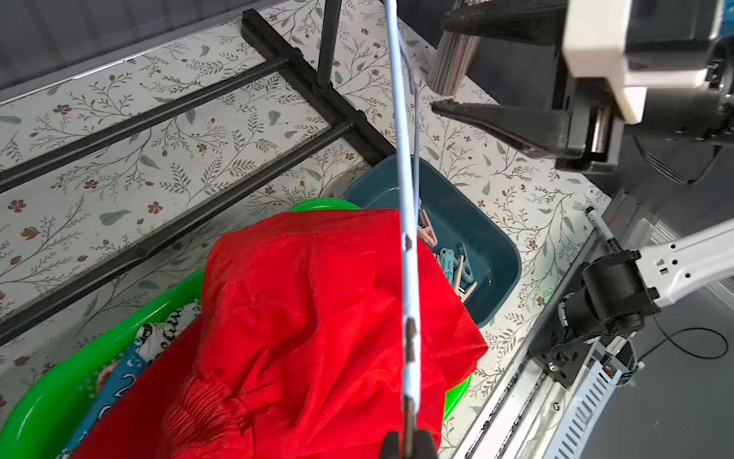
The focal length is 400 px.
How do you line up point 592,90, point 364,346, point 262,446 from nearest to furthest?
1. point 592,90
2. point 262,446
3. point 364,346

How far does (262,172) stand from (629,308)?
1.619 feet

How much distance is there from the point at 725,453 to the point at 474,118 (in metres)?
0.650

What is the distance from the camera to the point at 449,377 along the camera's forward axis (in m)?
0.382

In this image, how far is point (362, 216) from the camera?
0.393 m

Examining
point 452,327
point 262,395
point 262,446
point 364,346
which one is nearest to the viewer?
point 262,446

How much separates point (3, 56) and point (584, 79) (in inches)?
28.21

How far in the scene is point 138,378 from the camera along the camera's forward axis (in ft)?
1.148

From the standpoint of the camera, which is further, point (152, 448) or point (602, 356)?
point (602, 356)

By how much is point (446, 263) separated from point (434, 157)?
0.199 meters

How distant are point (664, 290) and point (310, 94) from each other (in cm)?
56.3

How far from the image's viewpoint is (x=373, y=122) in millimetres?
690

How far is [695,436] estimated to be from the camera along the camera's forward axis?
0.531 meters

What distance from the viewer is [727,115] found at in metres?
0.194

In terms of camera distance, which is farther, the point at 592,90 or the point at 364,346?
the point at 364,346

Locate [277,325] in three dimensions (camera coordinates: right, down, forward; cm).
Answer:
(-6.1, 6.2, 28.6)

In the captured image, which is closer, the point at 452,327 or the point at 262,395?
the point at 262,395

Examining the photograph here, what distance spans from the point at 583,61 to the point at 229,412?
271 millimetres

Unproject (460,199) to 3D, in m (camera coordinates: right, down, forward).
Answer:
(0.138, -0.041, 0.573)

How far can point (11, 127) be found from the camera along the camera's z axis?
1.822 ft

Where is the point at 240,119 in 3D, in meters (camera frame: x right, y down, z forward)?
(-0.190, -0.158, 0.636)

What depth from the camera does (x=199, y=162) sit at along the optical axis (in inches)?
23.12

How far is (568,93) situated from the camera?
0.227 m
